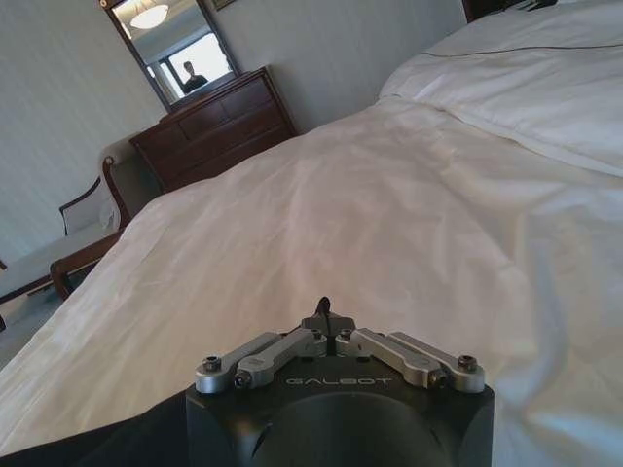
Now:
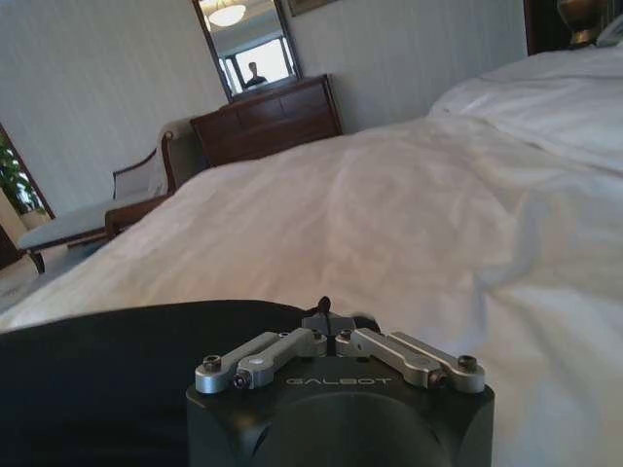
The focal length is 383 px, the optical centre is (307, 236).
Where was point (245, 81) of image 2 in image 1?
[184, 83]
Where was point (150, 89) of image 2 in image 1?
[80, 113]
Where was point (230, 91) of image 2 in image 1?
[167, 101]
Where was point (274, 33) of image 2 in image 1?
[204, 29]
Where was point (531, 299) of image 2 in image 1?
[589, 434]
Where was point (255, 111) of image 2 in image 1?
[197, 118]
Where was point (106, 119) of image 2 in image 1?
[39, 152]
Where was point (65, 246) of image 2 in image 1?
[25, 295]
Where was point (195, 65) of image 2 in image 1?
[123, 79]
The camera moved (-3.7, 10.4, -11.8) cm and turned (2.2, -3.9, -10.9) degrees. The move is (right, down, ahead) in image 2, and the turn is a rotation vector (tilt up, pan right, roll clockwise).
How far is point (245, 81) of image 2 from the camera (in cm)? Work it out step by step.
Same point in image 1: (184, 83)
Lens distortion: small
With the camera's turn undone = (184, 83) rotated by (-2.2, 3.9, 10.9) degrees = (242, 85)
Disparity in y = 85 - 81 = 4 px, too small to triangulate
Depth ≈ 335.0 cm
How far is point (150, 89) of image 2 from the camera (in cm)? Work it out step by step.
Same point in image 1: (80, 113)
Lens distortion: small
With the camera's turn undone = (80, 113) rotated by (-2.2, 3.9, 10.9) degrees = (141, 97)
Disparity in x = 141 - 150 = -9 px, too small to triangulate
Depth ≈ 350.0 cm
